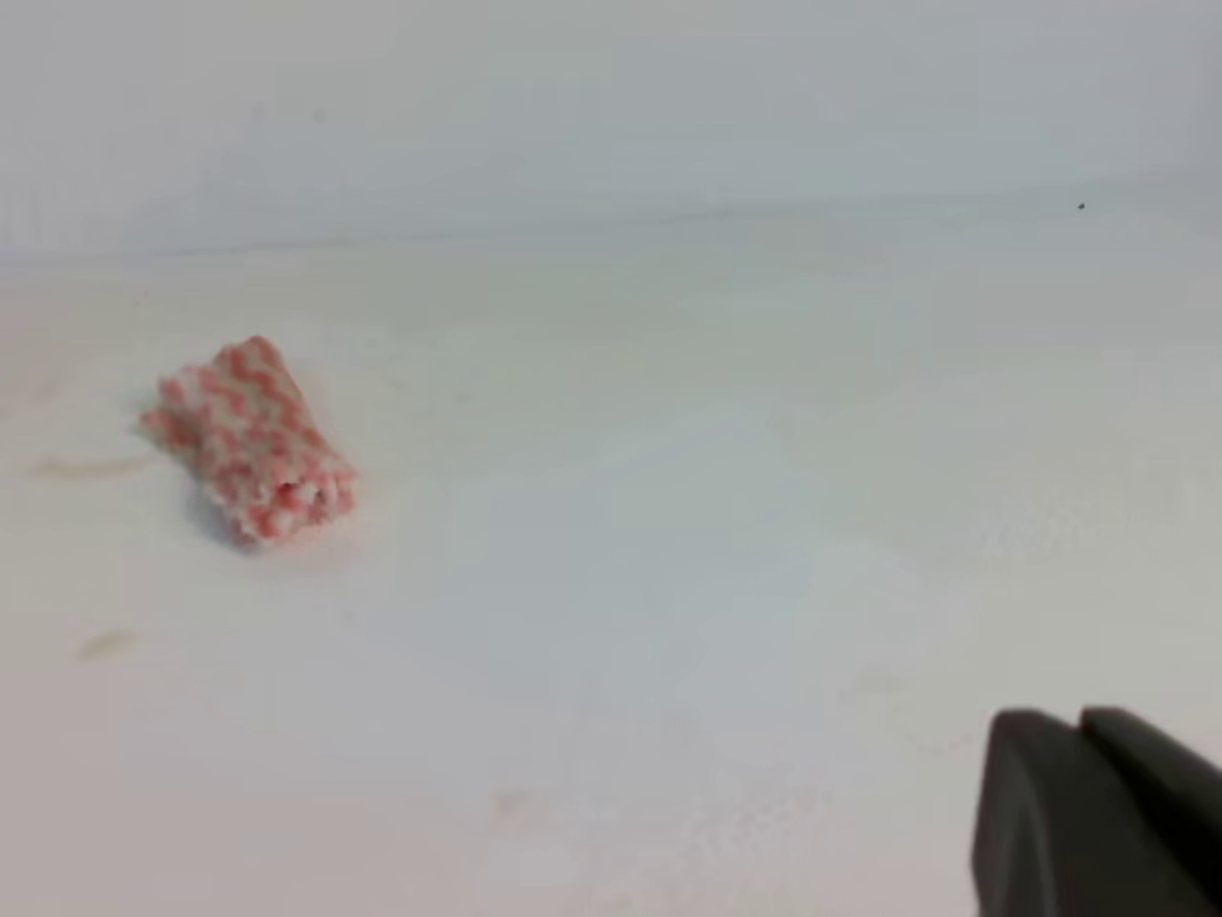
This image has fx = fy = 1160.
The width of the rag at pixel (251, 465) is 0.048 m.
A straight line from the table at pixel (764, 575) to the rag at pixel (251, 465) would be 0.184 m long.
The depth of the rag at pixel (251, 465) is 0.409 m.
